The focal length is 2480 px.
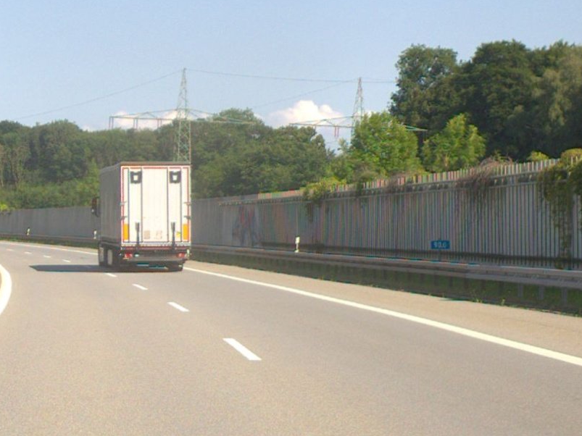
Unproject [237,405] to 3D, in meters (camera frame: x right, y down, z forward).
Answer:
(-0.45, 1.59, 21.12)

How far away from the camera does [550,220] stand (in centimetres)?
5938

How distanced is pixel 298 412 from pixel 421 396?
7.80 feet

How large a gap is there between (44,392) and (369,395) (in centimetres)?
303

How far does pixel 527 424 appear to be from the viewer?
19463mm

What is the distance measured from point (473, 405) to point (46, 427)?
4305mm

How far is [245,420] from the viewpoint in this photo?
19.6 metres

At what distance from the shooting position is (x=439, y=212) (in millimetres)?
74594

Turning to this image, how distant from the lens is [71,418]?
64.4ft

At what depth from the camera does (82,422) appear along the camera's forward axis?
19163mm

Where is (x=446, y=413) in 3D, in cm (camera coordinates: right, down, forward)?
(126, 158, 2021)

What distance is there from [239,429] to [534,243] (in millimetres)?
42607

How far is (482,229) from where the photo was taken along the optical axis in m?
67.9

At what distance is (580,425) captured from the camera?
19389mm

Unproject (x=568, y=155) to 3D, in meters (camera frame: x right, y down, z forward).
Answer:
(6.48, -1.46, 58.54)

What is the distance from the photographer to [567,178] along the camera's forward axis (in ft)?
184
